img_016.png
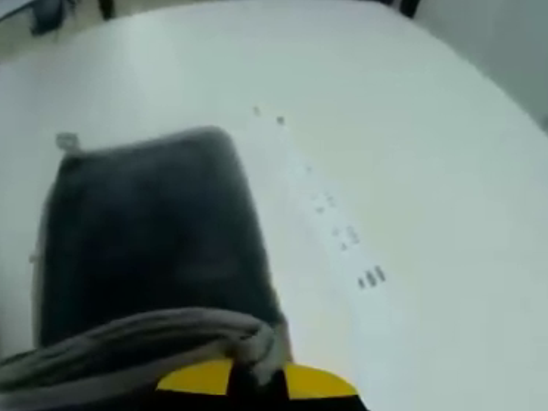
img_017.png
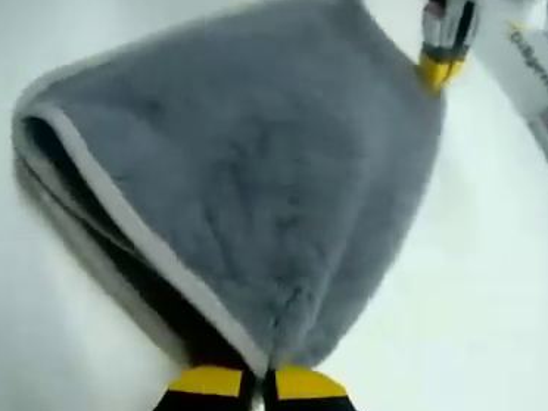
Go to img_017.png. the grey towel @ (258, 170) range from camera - 14.3 cm
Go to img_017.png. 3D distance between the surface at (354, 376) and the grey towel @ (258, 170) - 11.5 cm
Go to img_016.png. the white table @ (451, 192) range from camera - 31.8 cm
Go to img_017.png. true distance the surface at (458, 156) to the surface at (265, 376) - 30.7 cm
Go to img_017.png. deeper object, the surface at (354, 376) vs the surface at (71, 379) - the surface at (354, 376)
